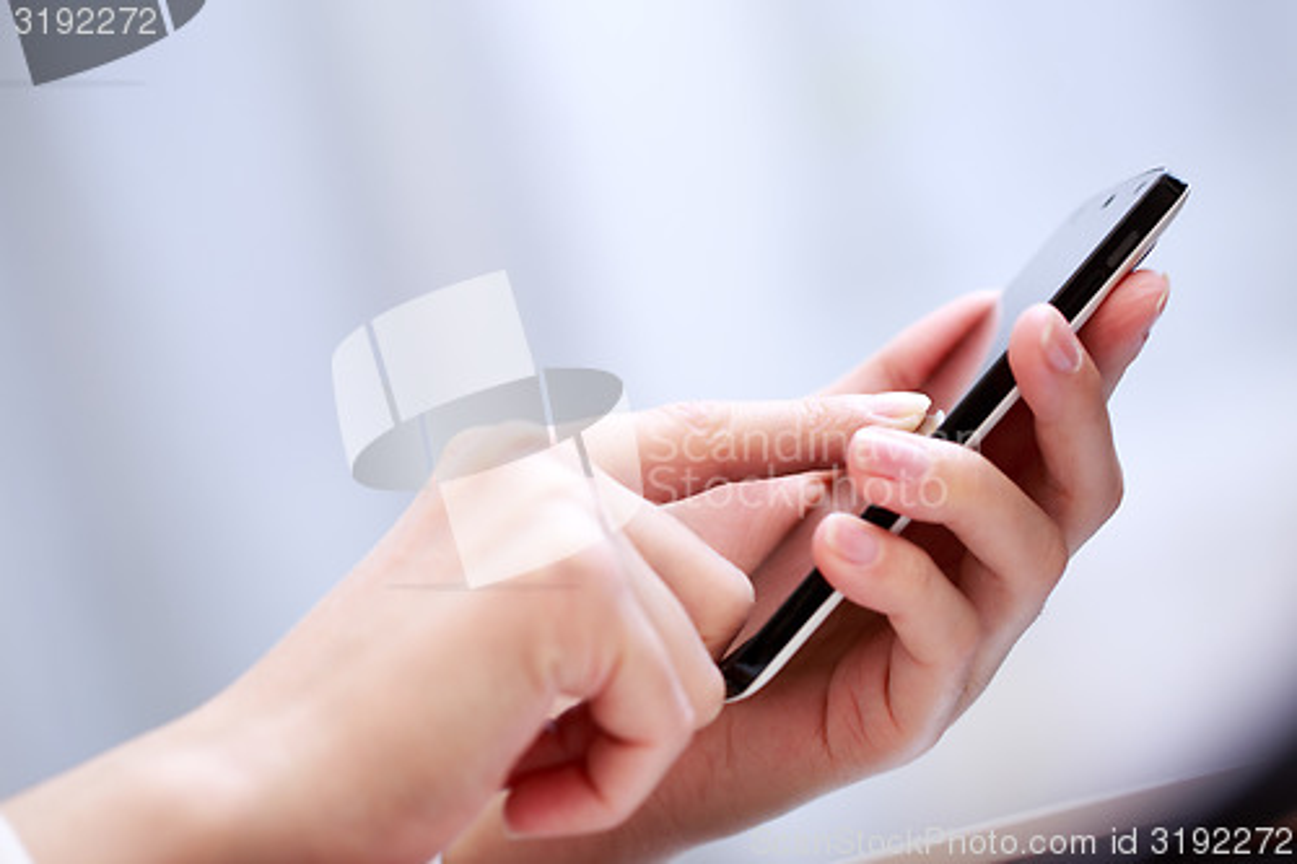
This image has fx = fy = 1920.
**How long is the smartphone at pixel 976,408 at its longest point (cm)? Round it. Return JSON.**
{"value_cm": 13}

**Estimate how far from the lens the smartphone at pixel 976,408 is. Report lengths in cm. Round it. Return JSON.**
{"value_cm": 37}

